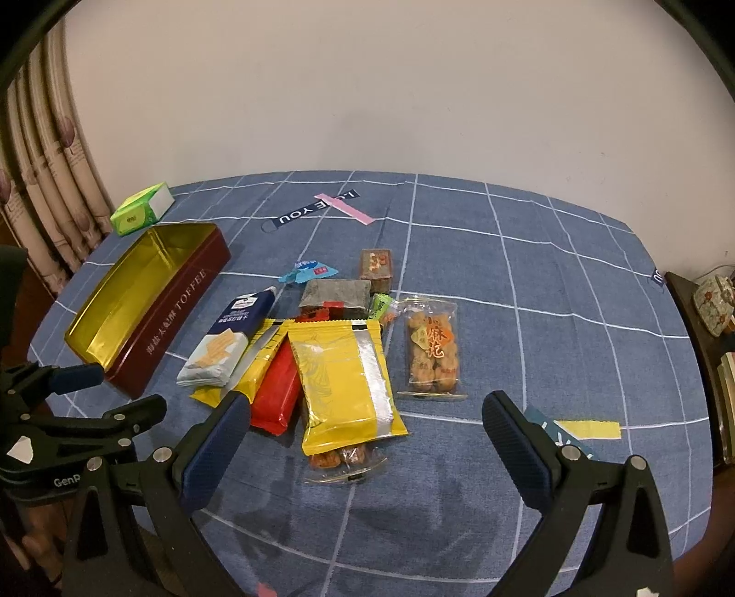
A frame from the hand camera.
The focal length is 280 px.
Question: what depth is the point at (185, 196) at
Report lengths in millimeters. Say it as you would aloud.
Answer: Five hundred sixteen millimetres.

Question: Which is further off, the point at (429, 87) or the point at (568, 425)?
Answer: The point at (429, 87).

Question: distance from camera to the point at (187, 404), in millimeters? Say it as you would aloud.
Answer: Two hundred fourteen millimetres.

Question: Tell me the distance from the viewpoint to the point at (560, 477). Report lengths in millimeters. Say it as you would aloud.
Answer: Fifty-four millimetres.

Question: Work out how far the point at (291, 188) is from the camera's viewpoint. Report lengths in millimeters. Say it as you would aloud.
Answer: Four hundred fifty-seven millimetres.

Question: depth from camera for the point at (461, 89)
Report lengths in millimeters. Say it as you would aloud.
Answer: Three hundred thirty-three millimetres.

Question: What distance is there between the point at (187, 404) and the point at (568, 425), in millimeters? Say it as you would aloud.
Answer: Three hundred thirty-eight millimetres.

Question: Let me check the distance from the point at (291, 188) to the point at (461, 89). Report lengths in millimeters. Say it as you would aloud.
Answer: Three hundred forty-two millimetres.

